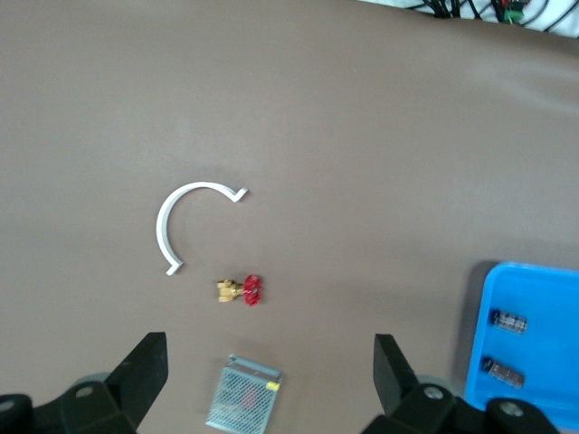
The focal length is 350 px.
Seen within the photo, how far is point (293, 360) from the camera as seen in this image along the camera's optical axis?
0.627 m

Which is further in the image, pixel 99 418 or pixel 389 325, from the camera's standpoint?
pixel 389 325

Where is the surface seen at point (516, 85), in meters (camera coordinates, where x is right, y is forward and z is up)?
(0.374, 0.581, 0.227)

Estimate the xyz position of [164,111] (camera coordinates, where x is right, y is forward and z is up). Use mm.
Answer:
(-225, 612, 192)

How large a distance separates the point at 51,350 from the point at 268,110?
0.596m

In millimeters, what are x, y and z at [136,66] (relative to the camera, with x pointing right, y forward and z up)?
(-274, 609, 271)

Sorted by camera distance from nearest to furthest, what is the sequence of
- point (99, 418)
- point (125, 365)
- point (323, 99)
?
point (99, 418), point (125, 365), point (323, 99)

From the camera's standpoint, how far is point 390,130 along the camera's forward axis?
23.43 inches

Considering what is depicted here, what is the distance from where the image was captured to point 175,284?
629mm

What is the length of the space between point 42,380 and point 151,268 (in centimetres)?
30.5

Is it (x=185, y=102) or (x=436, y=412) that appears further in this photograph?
(x=185, y=102)

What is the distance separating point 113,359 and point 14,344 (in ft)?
0.628

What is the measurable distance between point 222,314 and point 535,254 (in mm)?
554

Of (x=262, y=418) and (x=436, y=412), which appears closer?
(x=436, y=412)

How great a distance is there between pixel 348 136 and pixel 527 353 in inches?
19.13

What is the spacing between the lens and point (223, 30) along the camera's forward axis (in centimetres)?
59.9

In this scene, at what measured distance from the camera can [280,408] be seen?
63.3 centimetres

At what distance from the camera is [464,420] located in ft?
0.325

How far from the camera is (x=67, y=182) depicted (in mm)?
628

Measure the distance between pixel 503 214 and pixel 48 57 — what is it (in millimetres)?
840

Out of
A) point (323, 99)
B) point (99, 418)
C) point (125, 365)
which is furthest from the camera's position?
point (323, 99)

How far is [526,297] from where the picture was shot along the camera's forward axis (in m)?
0.597

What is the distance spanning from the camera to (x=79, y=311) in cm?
64.1
